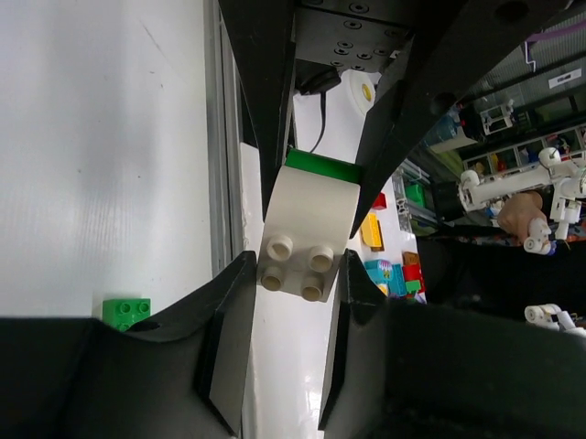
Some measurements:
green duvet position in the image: No green duvet in this image
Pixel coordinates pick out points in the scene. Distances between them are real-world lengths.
direct distance pixel 163,122–pixel 443,100: 32.8 centimeters
pixel of the white rounded plastic brick: 307,230
